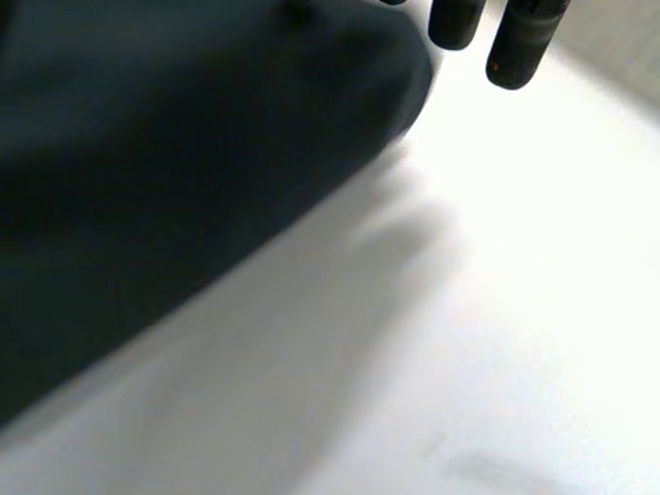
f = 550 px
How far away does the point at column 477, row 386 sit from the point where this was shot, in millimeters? roughly 179mm
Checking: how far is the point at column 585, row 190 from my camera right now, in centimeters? roughly 33.2cm
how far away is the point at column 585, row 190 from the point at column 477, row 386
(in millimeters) roughly 200mm
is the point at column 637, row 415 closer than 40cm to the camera yes
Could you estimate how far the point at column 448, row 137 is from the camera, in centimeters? roughly 30.0cm
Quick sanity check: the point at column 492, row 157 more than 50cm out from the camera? no
